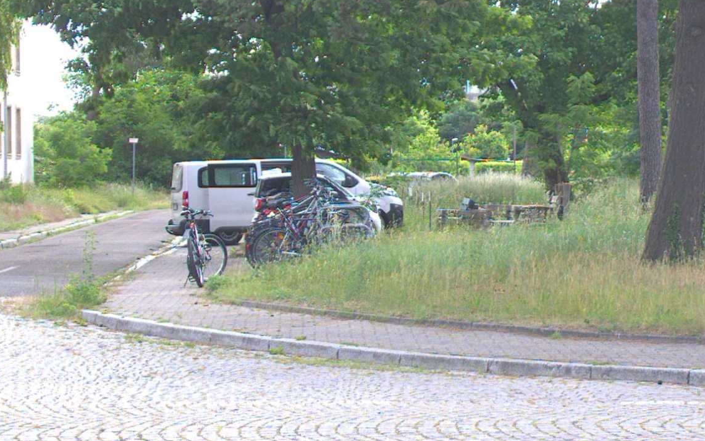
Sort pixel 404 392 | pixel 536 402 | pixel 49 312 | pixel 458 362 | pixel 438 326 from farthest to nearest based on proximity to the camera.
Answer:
1. pixel 49 312
2. pixel 438 326
3. pixel 458 362
4. pixel 404 392
5. pixel 536 402

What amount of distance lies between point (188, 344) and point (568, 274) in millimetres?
5086

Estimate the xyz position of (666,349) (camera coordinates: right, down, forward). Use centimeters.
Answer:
(264, 107, 1772)

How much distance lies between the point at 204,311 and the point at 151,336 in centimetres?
241

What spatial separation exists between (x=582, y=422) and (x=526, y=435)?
29.2 inches

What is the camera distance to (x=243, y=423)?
12.7 metres

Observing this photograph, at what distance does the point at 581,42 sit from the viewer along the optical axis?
58800 mm

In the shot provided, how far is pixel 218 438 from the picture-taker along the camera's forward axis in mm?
12064

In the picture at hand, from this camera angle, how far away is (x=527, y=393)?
14.5 metres

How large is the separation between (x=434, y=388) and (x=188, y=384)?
1890 millimetres

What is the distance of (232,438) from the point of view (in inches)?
474

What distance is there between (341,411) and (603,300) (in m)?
6.97

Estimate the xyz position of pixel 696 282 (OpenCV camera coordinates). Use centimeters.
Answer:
(372, 67, 2276)

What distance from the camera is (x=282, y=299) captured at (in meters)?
22.8

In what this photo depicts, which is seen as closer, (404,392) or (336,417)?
(336,417)

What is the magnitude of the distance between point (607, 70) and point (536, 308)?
44.3 metres

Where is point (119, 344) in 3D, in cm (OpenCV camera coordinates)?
(-214, 113, 1957)

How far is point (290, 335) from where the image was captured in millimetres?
19297

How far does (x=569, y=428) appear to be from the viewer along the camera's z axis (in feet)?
40.3

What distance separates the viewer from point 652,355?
56.6 feet

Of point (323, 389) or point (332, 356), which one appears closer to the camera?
point (323, 389)

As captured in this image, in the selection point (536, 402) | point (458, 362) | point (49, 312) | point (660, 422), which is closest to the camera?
point (660, 422)

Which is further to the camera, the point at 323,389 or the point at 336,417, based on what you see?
the point at 323,389
